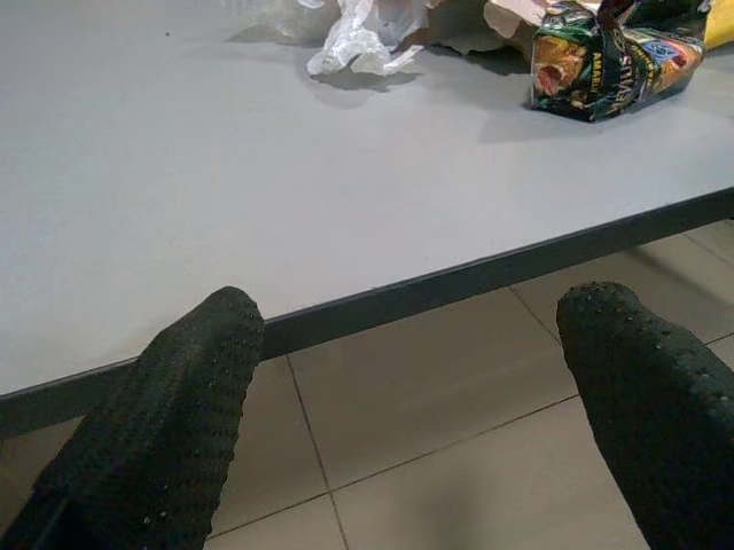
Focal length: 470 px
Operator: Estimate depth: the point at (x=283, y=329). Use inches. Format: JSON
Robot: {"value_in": 5.1}
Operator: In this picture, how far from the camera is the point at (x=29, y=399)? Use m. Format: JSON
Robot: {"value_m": 0.116}
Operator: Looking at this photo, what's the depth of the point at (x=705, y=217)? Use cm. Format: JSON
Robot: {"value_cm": 16.6}
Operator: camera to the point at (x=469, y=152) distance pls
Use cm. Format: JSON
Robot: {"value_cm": 18.5}
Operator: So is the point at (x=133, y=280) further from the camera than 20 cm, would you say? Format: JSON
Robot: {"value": false}
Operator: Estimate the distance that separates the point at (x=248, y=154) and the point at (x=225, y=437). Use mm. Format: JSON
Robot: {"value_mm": 136}
